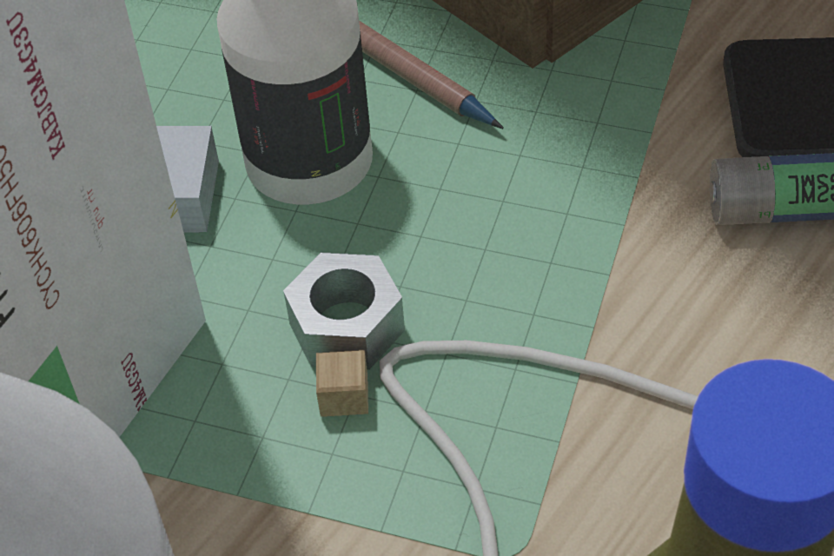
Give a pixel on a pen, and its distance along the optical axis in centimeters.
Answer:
(424, 76), 65.0 centimeters

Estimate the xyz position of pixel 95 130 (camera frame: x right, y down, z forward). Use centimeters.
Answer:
(-9.9, -4.5, 47.1)

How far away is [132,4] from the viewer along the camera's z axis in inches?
27.78

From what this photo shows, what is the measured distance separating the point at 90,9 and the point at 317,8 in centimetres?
12.8

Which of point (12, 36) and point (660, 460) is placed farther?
point (660, 460)

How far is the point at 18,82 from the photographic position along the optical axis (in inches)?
16.83

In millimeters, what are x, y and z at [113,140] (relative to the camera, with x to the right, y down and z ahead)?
(-96, -44, 482)

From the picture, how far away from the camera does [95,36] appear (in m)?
0.454

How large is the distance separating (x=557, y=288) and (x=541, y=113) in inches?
3.78

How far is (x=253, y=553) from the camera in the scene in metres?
0.520

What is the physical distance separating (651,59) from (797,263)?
0.126 m

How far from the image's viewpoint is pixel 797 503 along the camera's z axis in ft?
0.849

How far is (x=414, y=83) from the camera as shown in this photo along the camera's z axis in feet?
2.149

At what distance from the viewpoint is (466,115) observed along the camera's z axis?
2.109 ft

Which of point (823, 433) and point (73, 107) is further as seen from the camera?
point (73, 107)

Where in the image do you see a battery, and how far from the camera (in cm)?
(772, 188), 58.3 cm

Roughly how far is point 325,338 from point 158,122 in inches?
6.15

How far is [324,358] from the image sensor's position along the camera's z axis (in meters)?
0.548

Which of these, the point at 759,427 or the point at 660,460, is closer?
the point at 759,427
